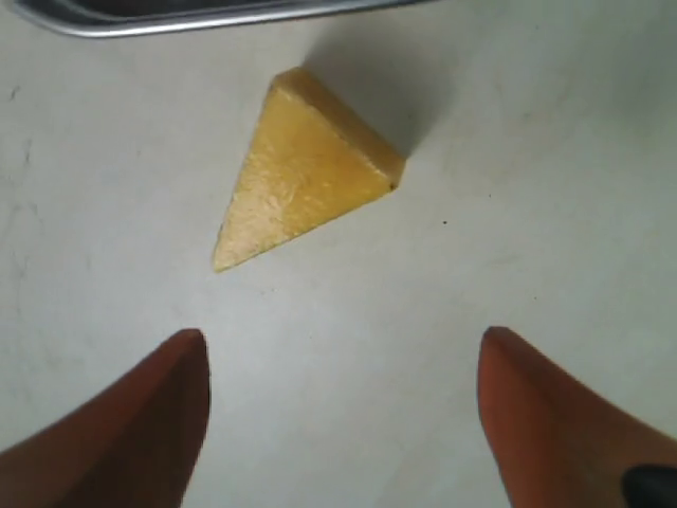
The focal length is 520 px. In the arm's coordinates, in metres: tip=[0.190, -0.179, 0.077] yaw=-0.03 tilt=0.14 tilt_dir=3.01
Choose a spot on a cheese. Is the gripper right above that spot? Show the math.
Cheese: pixel (302, 168)
Spot straight below the gripper: (373, 239)
Error right in the image ≈ -0.019 m
Error up in the image ≈ 0.035 m
Image right, in the arm's axes = (cos(yaw), sin(yaw)) = (cos(-0.03), sin(-0.03)) = (1.000, -0.030)
Image up, in the arm's axes = (-sin(yaw), cos(yaw)) = (0.030, 1.000)
Move = error right × image right + error up × image up = -0.019 × (1.000, -0.030) + 0.035 × (0.030, 1.000) = (-0.018, 0.036) m
Target = tip + move = (0.190, -0.179) + (-0.018, 0.036) = (0.172, -0.143) m
Distance to move = √((-0.018)² + 0.036²) = 0.040 m
Lined up (within 0.02 m)? 0.040 ≥ 0.02, so no
